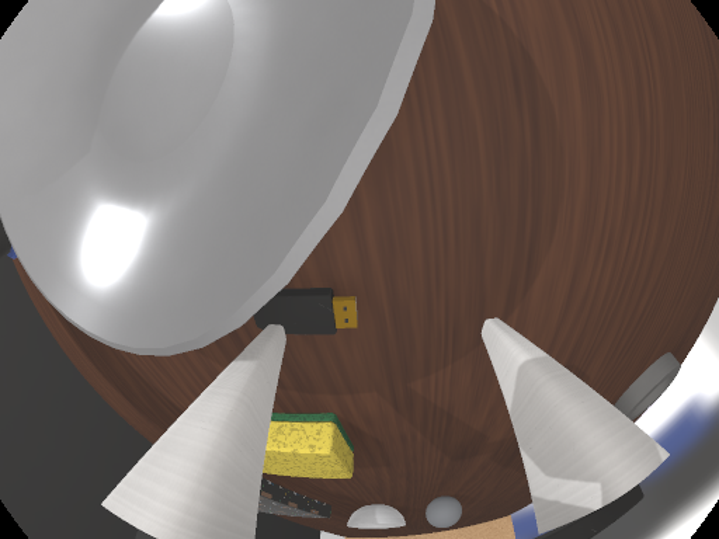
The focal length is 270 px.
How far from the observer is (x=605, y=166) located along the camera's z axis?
7.3cm

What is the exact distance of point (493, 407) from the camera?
15.3cm

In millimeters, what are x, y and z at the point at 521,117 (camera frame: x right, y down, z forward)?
(57, -53, 70)

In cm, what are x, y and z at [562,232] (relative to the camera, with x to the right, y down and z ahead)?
(8.7, -1.6, 9.0)

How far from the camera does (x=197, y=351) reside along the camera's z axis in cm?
13.0

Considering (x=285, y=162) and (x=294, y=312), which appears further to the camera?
(x=294, y=312)

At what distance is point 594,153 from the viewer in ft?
0.235

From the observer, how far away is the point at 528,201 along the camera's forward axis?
8.5 centimetres

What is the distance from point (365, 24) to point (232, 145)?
0.179 feet

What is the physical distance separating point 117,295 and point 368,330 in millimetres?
107

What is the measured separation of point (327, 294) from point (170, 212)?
0.068 meters

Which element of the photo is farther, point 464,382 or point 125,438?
point 125,438

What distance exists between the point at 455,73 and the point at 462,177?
3.6 centimetres

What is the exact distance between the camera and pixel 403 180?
3.31 inches

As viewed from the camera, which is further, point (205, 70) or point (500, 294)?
point (500, 294)

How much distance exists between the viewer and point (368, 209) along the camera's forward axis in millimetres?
90

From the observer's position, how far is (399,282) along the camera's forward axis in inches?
4.08
